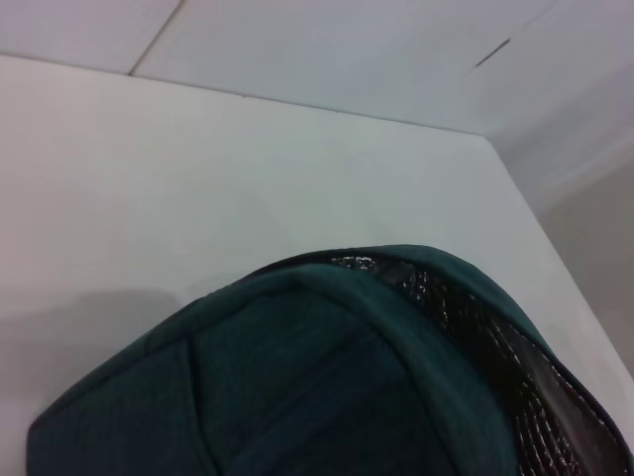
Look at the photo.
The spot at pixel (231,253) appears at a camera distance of 0.427 m.
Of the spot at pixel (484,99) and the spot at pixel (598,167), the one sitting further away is the spot at pixel (598,167).
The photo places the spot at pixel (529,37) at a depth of 0.633 m.
